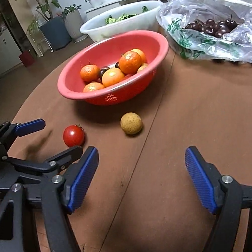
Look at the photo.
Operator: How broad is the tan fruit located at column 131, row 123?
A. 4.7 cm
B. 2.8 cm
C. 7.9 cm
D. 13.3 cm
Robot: B.
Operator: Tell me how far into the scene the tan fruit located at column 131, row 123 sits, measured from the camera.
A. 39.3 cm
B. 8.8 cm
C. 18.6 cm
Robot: C.
